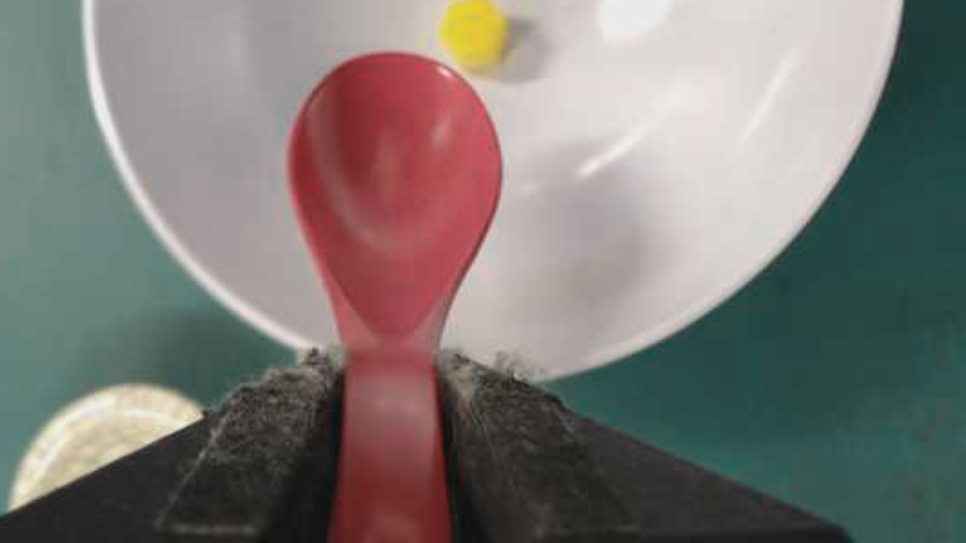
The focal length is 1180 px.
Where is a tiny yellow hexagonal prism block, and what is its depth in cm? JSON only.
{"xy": [471, 24], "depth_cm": 26.1}
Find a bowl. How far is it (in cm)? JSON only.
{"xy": [681, 97], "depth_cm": 25.8}
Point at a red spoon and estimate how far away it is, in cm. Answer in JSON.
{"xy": [394, 157], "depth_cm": 17.8}
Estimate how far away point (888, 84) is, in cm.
26.8
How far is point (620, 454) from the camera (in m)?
0.11
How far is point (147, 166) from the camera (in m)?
0.24
